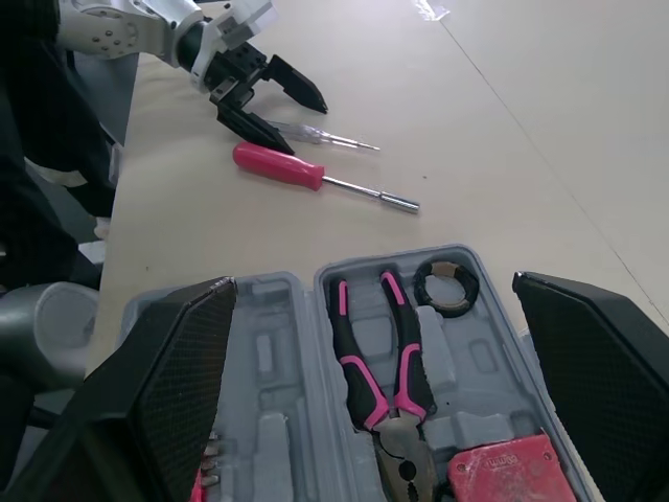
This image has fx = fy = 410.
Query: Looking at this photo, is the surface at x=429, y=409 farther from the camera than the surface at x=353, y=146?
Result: No.
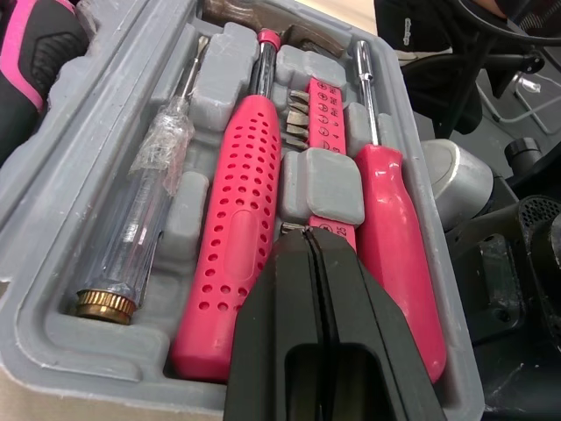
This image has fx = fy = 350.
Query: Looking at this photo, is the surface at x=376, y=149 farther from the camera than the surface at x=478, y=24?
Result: No.
